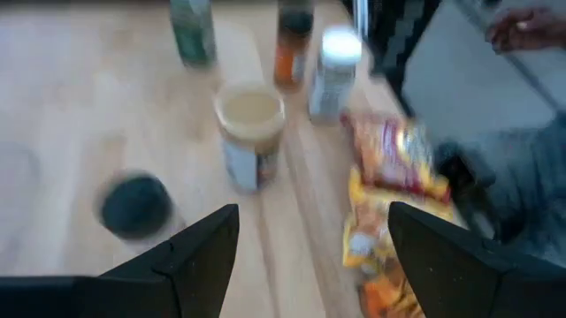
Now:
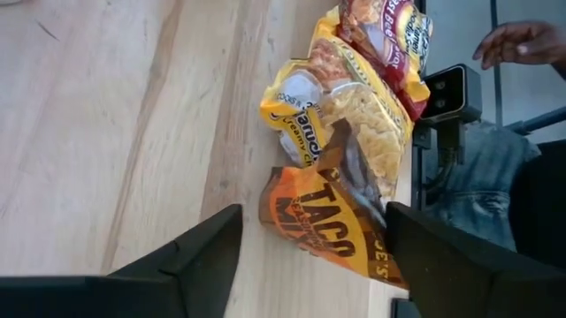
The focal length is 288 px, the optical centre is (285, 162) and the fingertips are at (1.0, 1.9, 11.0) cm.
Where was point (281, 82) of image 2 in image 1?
[348, 243]
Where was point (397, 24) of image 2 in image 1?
[397, 149]
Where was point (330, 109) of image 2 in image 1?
[385, 245]
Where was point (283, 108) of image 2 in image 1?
[358, 258]
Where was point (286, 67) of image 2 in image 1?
[345, 232]
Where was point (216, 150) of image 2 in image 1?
[324, 296]
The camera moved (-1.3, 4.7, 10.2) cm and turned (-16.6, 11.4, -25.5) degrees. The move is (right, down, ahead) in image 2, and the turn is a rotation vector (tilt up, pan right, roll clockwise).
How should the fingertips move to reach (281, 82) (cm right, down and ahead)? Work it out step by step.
Match in image 1: (348, 243)
Lens distortion: small
With the camera's turn undone = (348, 243) rotated by (16.6, -11.4, 25.5) degrees = (269, 165)
Shift in y = 165 − 82 = 83 px
Pixels from centre = 165 − 162 = 3 px
Depth = (focal length × move down − pixels from centre × move ahead) / shift = (288 × 4.7 − 3 × 10.2) / 83 = (1353.6 − 30.6) / 83 = 1323 / 83 = 15.9 cm
Right of the camera = (x − centre x) × depth / focal length = (281 − 285) × 15.9 / 288 = -0.2 cm
Down from the camera = (y − centre y) × depth / focal length = (82 − 162) × 15.9 / 288 = -4.4 cm
From the fingertips = (right, down, depth) − fingertips = (-0.2, -4.4, 15.9) − (1.0, 1.9, 11.0) = (-1.2, -6.3, 4.9) cm
Between the fingers? no
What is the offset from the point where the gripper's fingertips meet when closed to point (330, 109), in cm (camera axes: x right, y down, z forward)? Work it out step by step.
Match in image 1: (385, 245)
Lens distortion: small
With the camera's turn undone = (385, 245) rotated by (16.6, -11.4, 25.5) degrees = (299, 180)
Shift in y = 180 − 109 = 71 px
Pixels from centre = 180 − 162 = 18 px
Depth = (focal length × move down − pixels from centre × move ahead) / shift = (288 × 4.7 − 18 × 10.2) / 71 = (1353.6 − 183.6) / 71 = 1170 / 71 = 16.5 cm
Right of the camera = (x − centre x) × depth / focal length = (330 − 285) × 16.5 / 288 = 2.6 cm
Down from the camera = (y − centre y) × depth / focal length = (109 − 162) × 16.5 / 288 = -3.0 cm
From the fingertips = (right, down, depth) − fingertips = (2.6, -3.0, 16.5) − (1.0, 1.9, 11.0) = (1.6, -4.9, 5.5) cm
Between the fingers? no
